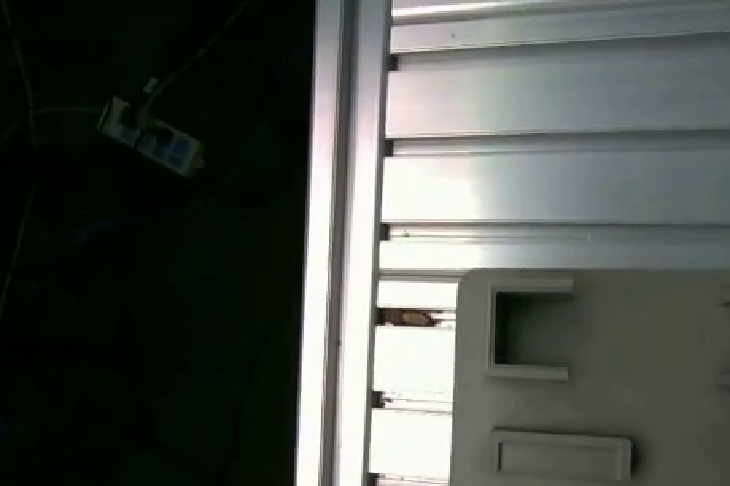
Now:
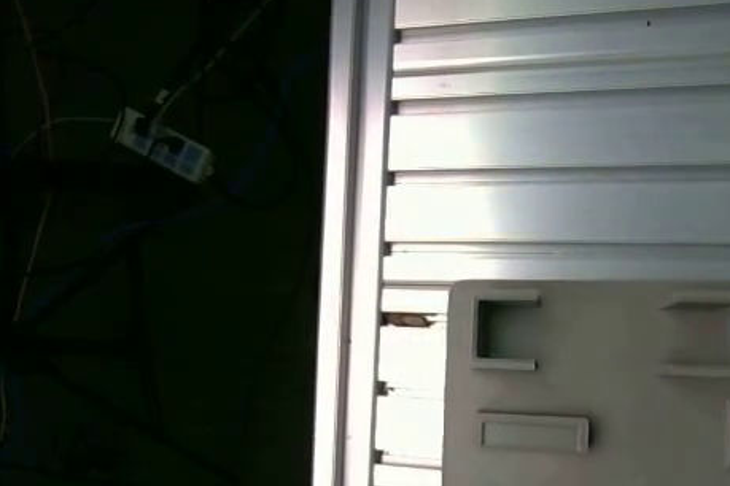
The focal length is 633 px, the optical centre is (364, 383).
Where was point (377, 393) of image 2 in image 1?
[372, 404]
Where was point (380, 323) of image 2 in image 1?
[376, 321]
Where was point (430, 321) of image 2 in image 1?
[435, 319]
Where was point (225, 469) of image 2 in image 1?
[215, 476]
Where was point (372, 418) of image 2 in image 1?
[366, 435]
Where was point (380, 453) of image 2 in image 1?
[375, 476]
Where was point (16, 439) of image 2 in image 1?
out of view
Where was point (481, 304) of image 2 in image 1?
[499, 297]
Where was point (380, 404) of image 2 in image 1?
[375, 418]
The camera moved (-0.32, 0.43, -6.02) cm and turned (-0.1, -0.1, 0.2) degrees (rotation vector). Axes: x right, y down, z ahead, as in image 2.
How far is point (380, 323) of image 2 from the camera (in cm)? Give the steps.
Match in image 1: (376, 321)
Lens distortion: small
Without the rotation = (376, 321) rotated by (0.1, 0.1, -0.2) degrees = (377, 320)
Disparity in x = 377 - 380 = -3 px, too small to triangulate
Depth by eye ≈ 35.8 cm
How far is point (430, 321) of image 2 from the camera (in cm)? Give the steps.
Match in image 1: (435, 319)
Lens distortion: small
Without the rotation = (435, 319) rotated by (0.1, 0.1, -0.2) degrees = (436, 318)
Disparity in x = 436 - 430 = 6 px, too small to triangulate
Depth by eye ≈ 35.2 cm
